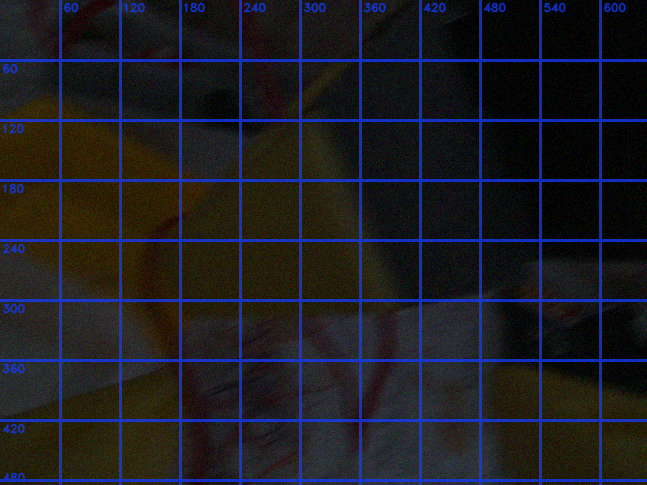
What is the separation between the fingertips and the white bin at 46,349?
about 25.8 centimetres
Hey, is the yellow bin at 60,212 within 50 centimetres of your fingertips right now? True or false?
true
